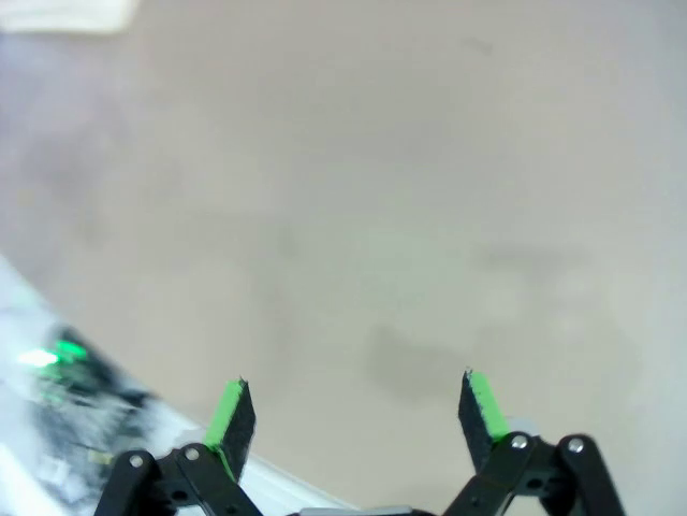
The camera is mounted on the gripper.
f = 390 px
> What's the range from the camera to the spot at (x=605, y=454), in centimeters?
25.6 cm.
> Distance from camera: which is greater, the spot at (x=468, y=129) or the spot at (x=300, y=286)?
The spot at (x=300, y=286).
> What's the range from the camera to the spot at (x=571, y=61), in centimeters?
24.7 cm.
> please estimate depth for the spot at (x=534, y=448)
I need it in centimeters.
9.2 cm.
